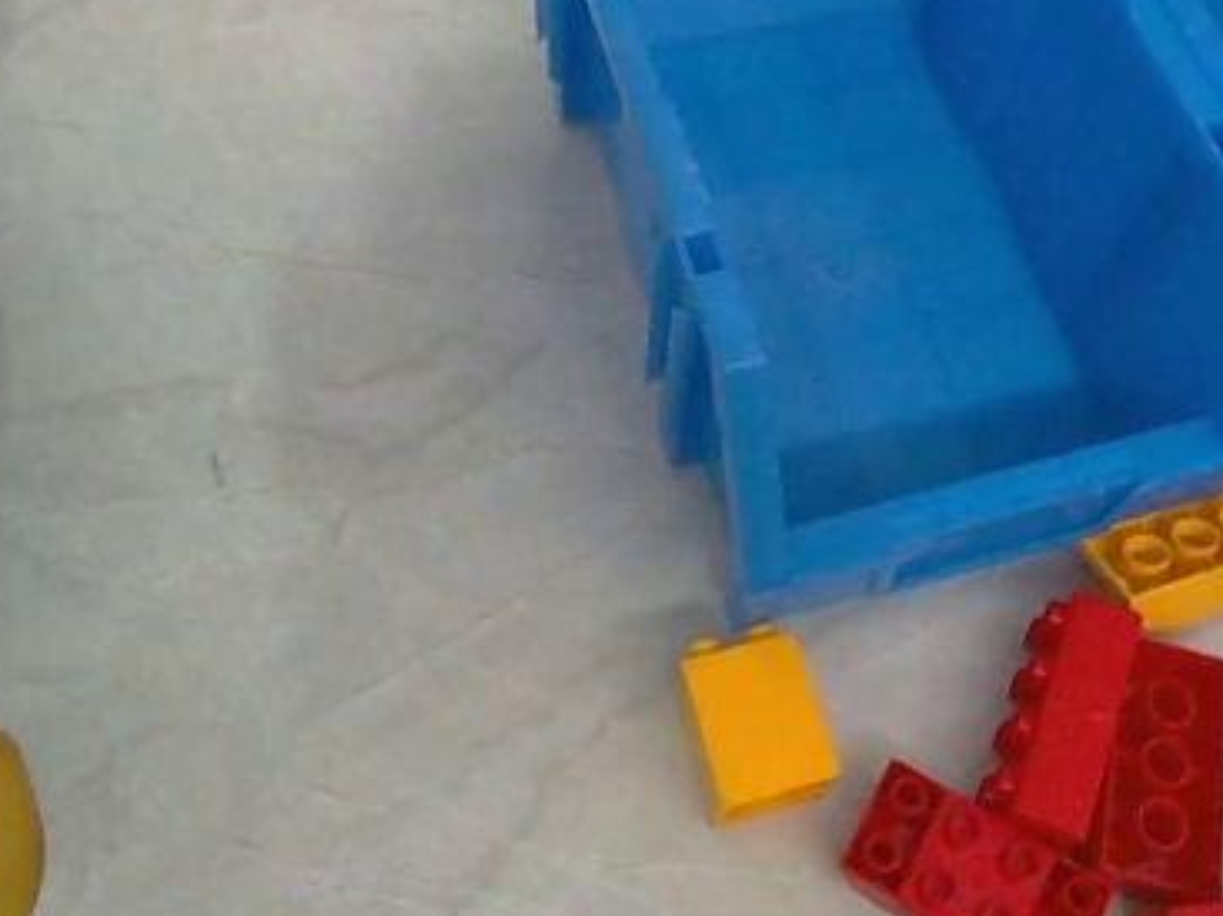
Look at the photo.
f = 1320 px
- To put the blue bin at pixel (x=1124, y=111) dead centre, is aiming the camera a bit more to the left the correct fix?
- no
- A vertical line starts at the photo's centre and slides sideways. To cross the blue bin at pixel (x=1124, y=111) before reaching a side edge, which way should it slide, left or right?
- right
